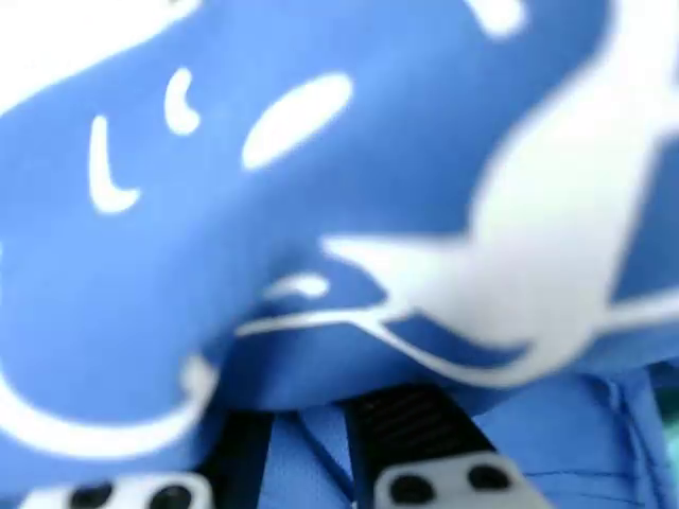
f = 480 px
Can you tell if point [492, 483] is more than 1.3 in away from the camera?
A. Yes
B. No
A
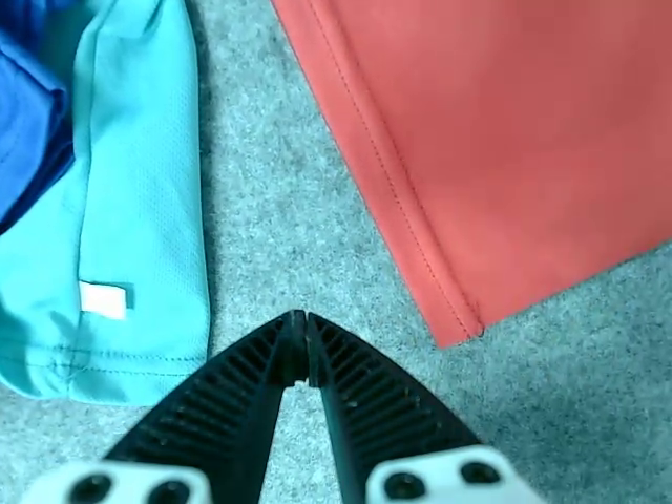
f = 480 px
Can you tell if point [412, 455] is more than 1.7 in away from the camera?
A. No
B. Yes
B
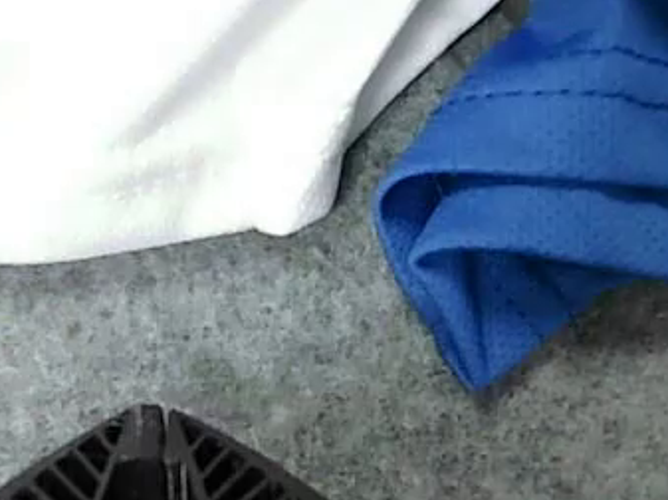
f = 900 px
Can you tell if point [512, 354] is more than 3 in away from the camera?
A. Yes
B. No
A
